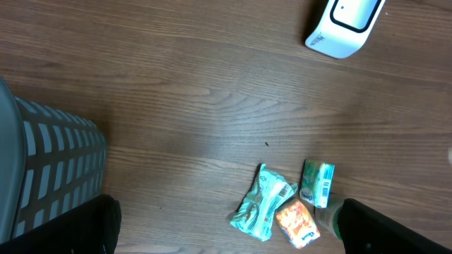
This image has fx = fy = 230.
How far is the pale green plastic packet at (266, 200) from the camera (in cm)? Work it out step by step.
True span ~ 11.2 cm
Edges: (248, 233), (280, 175)
Span in pixels = sqrt((280 - 248)**2 + (233 - 175)**2) = 66 px
Distance from the camera = focal length * true span / span in pixels = 230 * 11.2 / 66 = 39.0 cm
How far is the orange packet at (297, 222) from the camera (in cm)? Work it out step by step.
True span ~ 5.7 cm
Edges: (284, 232), (310, 214)
Span in pixels = sqrt((310 - 284)**2 + (232 - 214)**2) = 32 px
Distance from the camera = focal length * true span / span in pixels = 230 * 5.7 / 32 = 41.0 cm
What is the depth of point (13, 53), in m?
0.37
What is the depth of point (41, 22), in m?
0.38
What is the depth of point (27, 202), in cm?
16.0
